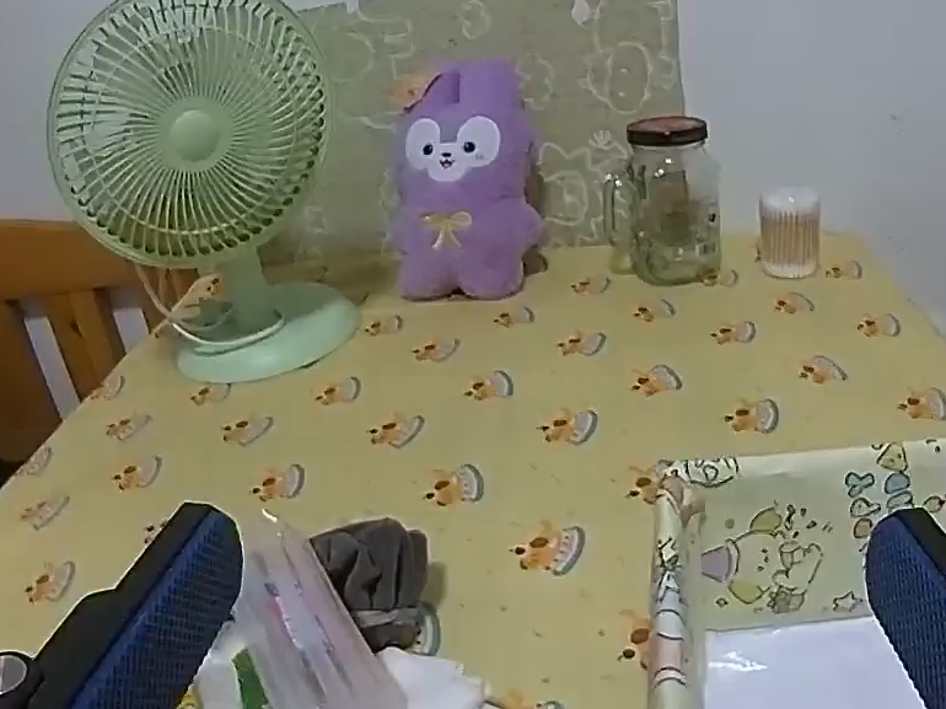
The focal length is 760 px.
Q1. In a per-half count of items, which half's total, right or left, does the green fan add to?
A) right B) left
A1. B

Q2. To crop this photo so the purple plush is cut out but the green fan stays in, which side should be trimmed: left or right?
A) left B) right
A2. B

Q3. If a sonar at the camera pinged, whose echo would come back first, the purple plush or the green fan?
A) the green fan B) the purple plush
A3. A

